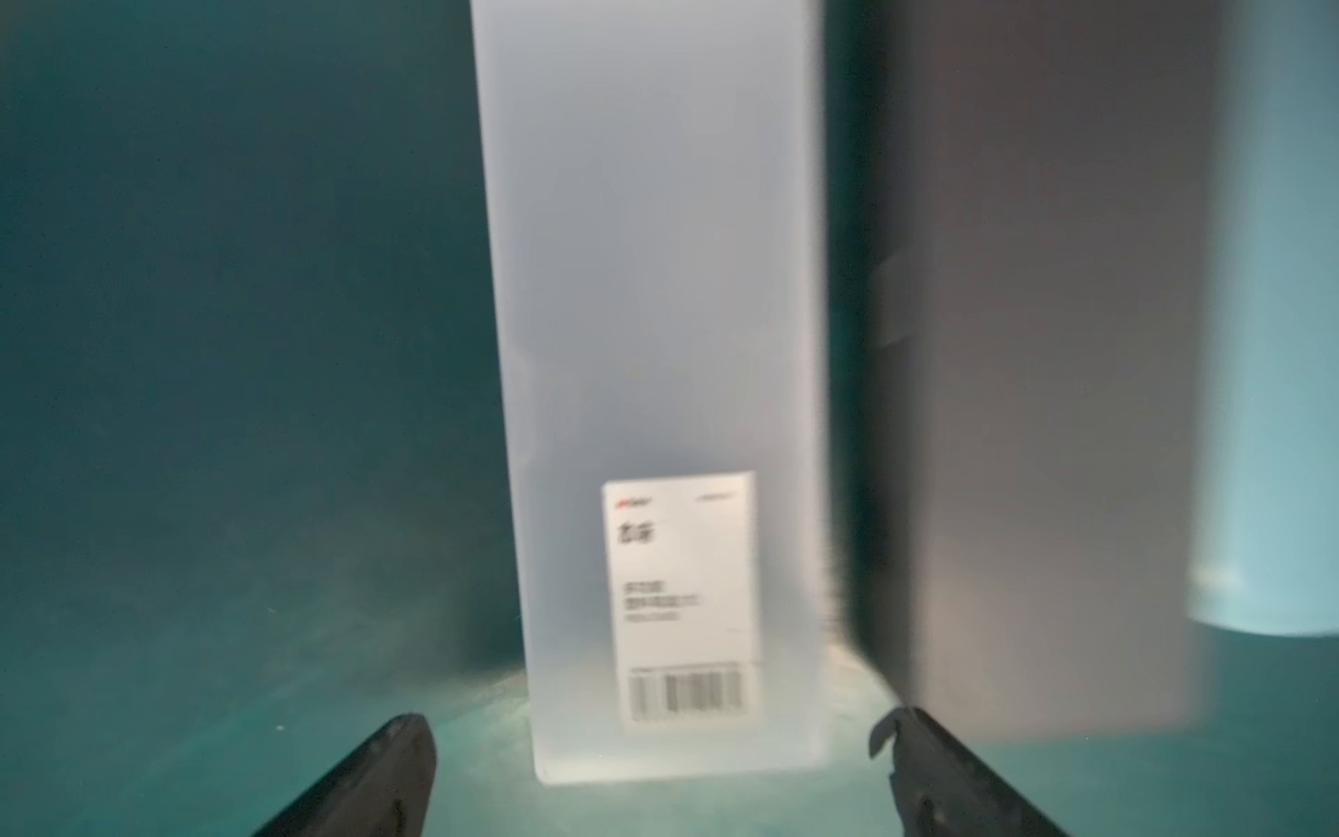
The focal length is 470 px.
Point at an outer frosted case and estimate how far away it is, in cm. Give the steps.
Location: (648, 109)
Edges: (504, 391), (825, 386)
Size in the image = sqrt((825 - 504)^2 + (391 - 386)^2) = 321 px
Physical size ≈ 7.1 cm
Distance = focal length * physical size / size in the image = 470 * 7.1 / 321 = 10.4 cm
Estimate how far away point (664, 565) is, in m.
0.106
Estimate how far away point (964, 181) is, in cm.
9.9
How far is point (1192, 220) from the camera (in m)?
0.101
